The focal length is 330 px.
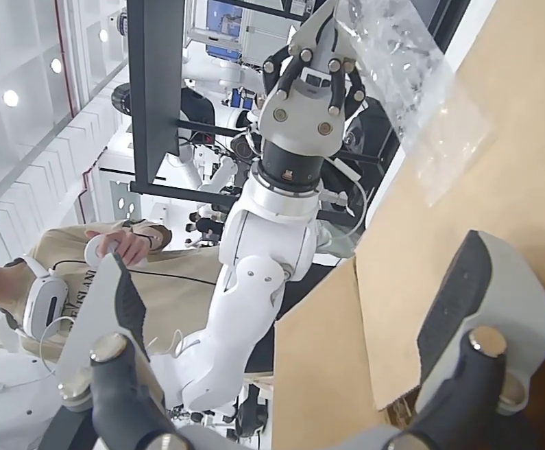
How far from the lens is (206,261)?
0.946 metres

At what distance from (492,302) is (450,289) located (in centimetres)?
1.5

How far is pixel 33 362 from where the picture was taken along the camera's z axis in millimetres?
470

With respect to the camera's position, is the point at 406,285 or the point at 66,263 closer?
the point at 406,285

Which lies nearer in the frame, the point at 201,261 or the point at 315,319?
the point at 315,319

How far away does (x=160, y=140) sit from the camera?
75.2cm

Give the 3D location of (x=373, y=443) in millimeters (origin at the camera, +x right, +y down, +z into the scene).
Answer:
(18, 40, 59)

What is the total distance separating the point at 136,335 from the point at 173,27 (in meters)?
0.773

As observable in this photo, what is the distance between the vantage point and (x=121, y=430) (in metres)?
0.066

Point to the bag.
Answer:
(408, 63)

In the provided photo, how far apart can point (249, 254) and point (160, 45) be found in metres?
0.497

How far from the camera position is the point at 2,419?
1.401ft

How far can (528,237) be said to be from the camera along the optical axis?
0.335 ft

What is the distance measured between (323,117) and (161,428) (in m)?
0.240

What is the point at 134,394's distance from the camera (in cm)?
7.1

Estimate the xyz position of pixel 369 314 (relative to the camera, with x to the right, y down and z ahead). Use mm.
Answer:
(62, 61, 214)

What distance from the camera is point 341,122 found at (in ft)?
0.862

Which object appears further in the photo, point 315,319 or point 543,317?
point 315,319
